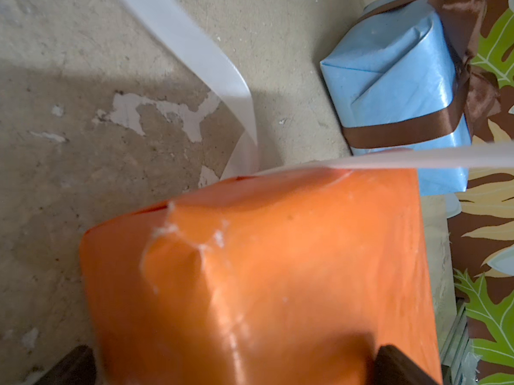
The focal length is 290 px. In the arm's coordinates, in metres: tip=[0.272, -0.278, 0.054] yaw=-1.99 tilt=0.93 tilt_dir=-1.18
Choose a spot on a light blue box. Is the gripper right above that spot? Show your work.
Light blue box: at (394, 74)
Spot straight below the gripper: (238, 363)
Error right in the picture ≈ 0.139 m
Error up in the picture ≈ 0.146 m
Picture right, in the arm's axes = (cos(yaw), sin(yaw)) = (cos(-1.99), sin(-1.99)) = (-0.407, -0.913)
Picture up, in the arm's axes = (-sin(yaw), cos(yaw)) = (0.913, -0.407)
Move = error right * picture right + error up * picture up = 0.139 * (-0.407, -0.913) + 0.146 * (0.913, -0.407) = (0.077, -0.186) m
Goal = tip + move = (0.272, -0.278) + (0.077, -0.186) = (0.349, -0.464) m
Distance to move = sqrt(0.077^2 + (-0.186)^2) = 0.201 m
Lined up (within 0.02 m)? 0.201 >= 0.02, so no
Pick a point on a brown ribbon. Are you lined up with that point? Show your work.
Brown ribbon: at (404, 132)
Spot straight below the gripper: (238, 363)
Error right in the picture ≈ 0.170 m
Error up in the picture ≈ 0.116 m
Picture right, in the arm's axes = (cos(yaw), sin(yaw)) = (cos(-1.99), sin(-1.99)) = (-0.407, -0.913)
Picture up, in the arm's axes = (-sin(yaw), cos(yaw)) = (0.913, -0.407)
Move = error right * picture right + error up * picture up = 0.170 * (-0.407, -0.913) + 0.116 * (0.913, -0.407) = (0.037, -0.202) m
Goal = tip + move = (0.272, -0.278) + (0.037, -0.202) = (0.309, -0.480) m
Distance to move = sqrt(0.037^2 + (-0.202)^2) = 0.205 m
Lined up (within 0.02 m)? 0.205 >= 0.02, so no
